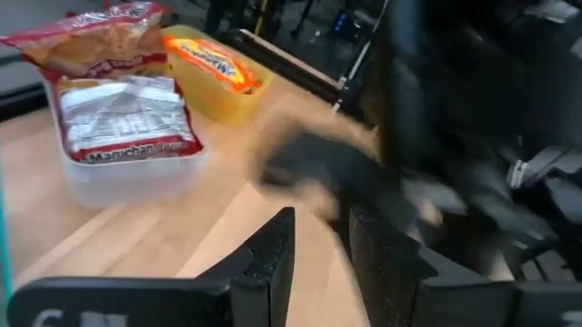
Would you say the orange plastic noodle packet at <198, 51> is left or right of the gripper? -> Left.
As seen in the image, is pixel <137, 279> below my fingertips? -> Yes.
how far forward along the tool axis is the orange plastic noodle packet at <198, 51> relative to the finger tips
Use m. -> 0.374 m.
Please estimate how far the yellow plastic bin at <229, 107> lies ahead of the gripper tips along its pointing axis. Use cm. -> 34.8 cm.
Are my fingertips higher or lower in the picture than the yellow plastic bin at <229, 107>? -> Lower.
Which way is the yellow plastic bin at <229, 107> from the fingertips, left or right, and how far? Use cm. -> Left 10.8 cm.
